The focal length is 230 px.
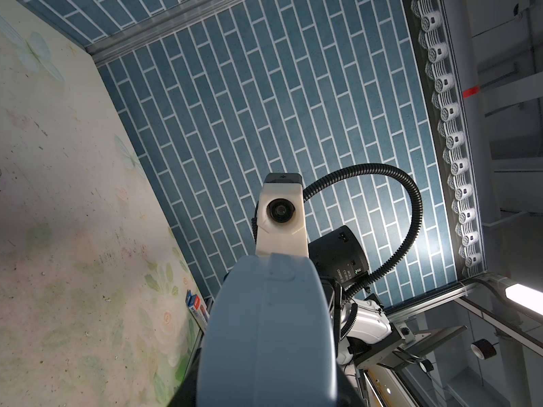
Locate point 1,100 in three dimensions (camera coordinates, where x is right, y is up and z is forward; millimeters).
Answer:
(-360, 129, 300)

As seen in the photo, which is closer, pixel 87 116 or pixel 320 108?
pixel 87 116

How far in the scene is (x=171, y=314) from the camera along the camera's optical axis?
0.487 meters

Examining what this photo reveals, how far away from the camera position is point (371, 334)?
419mm

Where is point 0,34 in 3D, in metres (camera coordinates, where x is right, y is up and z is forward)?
(-0.402, 0.236, 0.342)

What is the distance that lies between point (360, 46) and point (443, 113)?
310 millimetres

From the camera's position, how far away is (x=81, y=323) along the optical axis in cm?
28.2

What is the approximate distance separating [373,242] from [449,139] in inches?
14.48

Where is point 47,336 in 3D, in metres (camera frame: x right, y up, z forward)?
(-0.252, -0.140, 0.238)

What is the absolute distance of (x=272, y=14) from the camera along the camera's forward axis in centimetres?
65.3

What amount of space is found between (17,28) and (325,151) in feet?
2.239

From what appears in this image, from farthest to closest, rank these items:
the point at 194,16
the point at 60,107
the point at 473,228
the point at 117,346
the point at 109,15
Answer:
the point at 473,228, the point at 194,16, the point at 109,15, the point at 60,107, the point at 117,346

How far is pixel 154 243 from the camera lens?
0.535 metres

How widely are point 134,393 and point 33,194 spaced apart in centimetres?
29.9

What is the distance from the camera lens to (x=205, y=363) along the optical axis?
0.068 meters

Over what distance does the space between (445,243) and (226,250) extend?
0.739m

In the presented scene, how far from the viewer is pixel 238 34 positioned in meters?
0.654

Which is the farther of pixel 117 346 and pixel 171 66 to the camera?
pixel 171 66

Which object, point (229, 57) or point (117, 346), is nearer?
point (117, 346)

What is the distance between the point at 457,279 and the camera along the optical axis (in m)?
0.802

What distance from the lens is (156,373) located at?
14.74 inches

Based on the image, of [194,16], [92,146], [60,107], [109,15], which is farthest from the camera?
[194,16]

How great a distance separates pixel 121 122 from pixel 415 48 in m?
0.867
